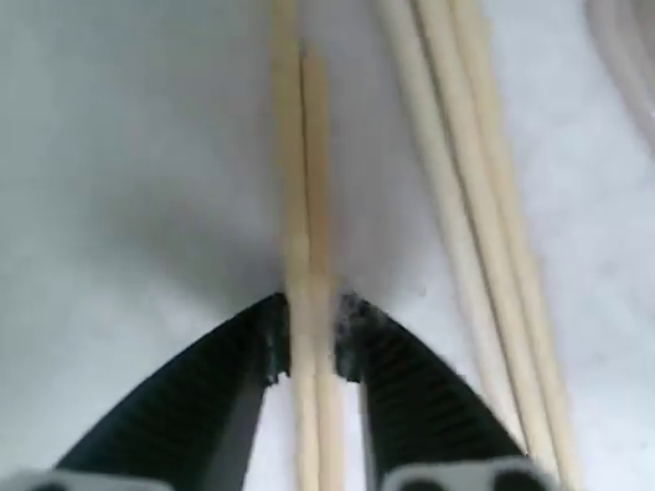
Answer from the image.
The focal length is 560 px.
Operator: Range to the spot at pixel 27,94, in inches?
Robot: It's about 4.6 inches away.
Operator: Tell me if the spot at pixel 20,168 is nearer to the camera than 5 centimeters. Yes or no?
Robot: No
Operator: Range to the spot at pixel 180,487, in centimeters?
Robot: About 8.3 centimeters from the camera.
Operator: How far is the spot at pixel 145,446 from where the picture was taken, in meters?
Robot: It's 0.089 meters away.
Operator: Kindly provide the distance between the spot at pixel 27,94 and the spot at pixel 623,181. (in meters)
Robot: My estimate is 0.132 meters.
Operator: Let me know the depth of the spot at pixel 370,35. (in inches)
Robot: Estimated at 4.6 inches.
